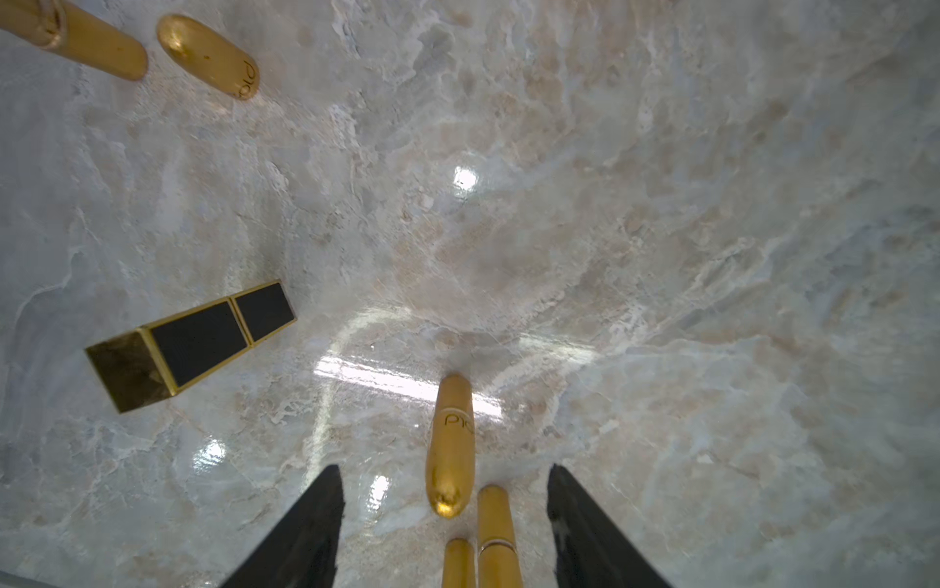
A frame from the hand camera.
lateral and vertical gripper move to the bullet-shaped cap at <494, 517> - Right: 2 cm and down: 8 cm
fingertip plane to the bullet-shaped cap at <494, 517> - 4 cm
